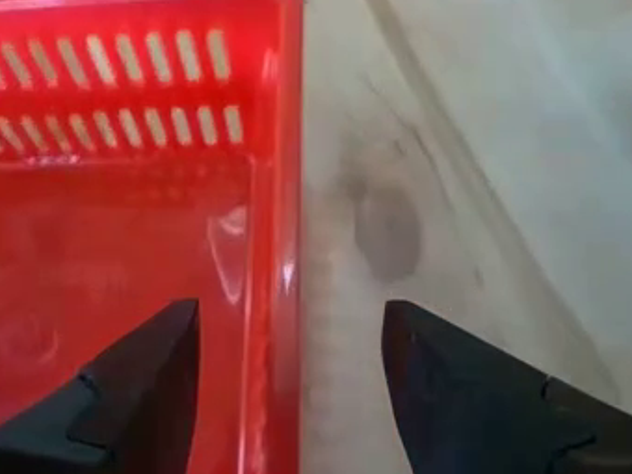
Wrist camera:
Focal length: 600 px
Depth estimate for the point at (499, 186), please. No need to be exact. Answer: 7 inches.
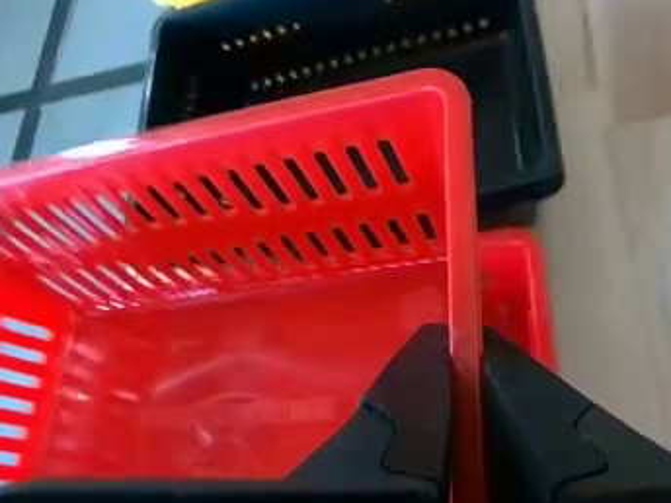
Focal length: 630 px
Depth estimate for the point at (521, 121), please. No need to be exact. Answer: 12 inches.
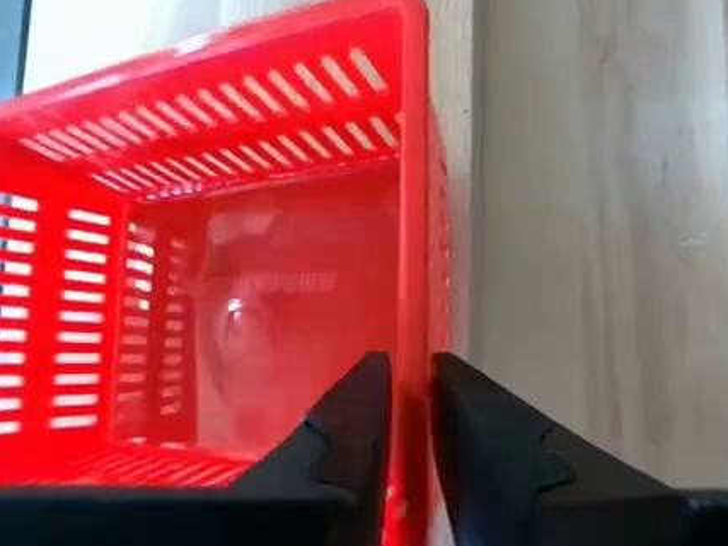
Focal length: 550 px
Depth estimate for the point at (220, 255), please. No need to be exact. Answer: 8 inches.
